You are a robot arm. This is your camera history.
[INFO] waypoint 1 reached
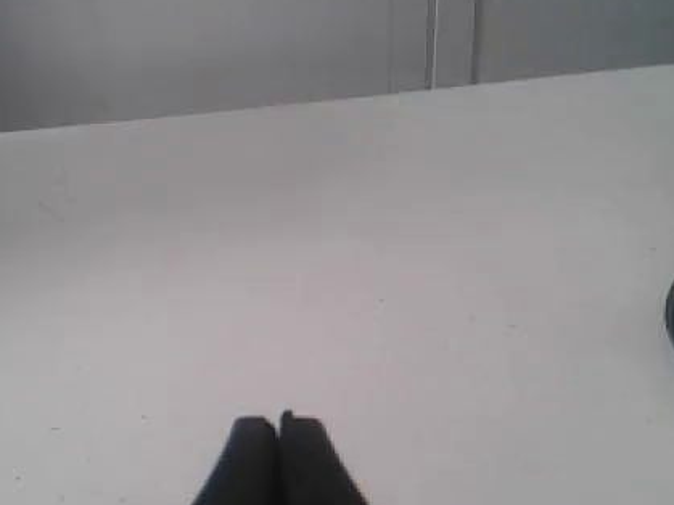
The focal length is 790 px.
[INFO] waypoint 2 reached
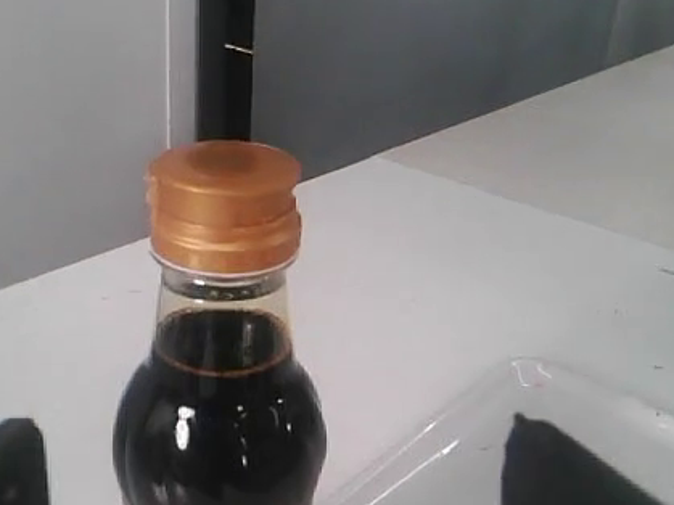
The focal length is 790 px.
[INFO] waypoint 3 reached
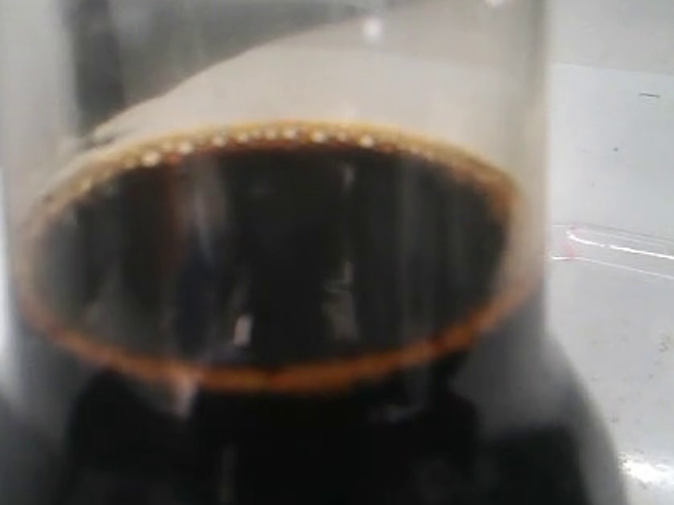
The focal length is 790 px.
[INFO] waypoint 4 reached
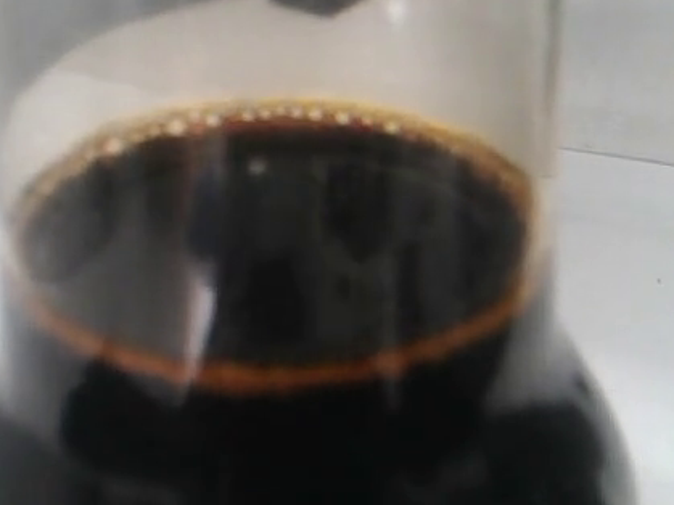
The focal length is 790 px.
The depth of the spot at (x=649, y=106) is 55.4 centimeters.
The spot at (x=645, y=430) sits 31.9 centimeters from the camera.
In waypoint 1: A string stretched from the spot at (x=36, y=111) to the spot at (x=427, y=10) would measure 53.4 centimeters.
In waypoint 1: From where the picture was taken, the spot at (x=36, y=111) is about 103.2 centimeters away.
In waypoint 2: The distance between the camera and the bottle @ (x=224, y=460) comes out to 21.7 centimeters.
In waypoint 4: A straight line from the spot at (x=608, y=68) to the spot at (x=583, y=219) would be 20.1 centimeters long.
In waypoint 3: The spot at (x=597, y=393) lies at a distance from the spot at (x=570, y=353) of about 2.6 centimeters.
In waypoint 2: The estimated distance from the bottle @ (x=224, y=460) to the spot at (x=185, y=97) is 107.1 centimeters.
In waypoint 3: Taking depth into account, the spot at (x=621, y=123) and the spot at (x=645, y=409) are 29.0 centimeters apart.
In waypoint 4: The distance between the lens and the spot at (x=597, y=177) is 49.8 centimeters.
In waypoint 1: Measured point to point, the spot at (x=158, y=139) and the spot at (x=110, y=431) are 35.4 centimeters apart.
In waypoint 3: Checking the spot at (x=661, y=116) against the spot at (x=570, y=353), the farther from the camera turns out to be the spot at (x=661, y=116).
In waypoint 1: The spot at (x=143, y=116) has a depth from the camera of 106.0 centimeters.
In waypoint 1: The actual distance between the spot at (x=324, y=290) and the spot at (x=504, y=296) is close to 10.2 centimeters.
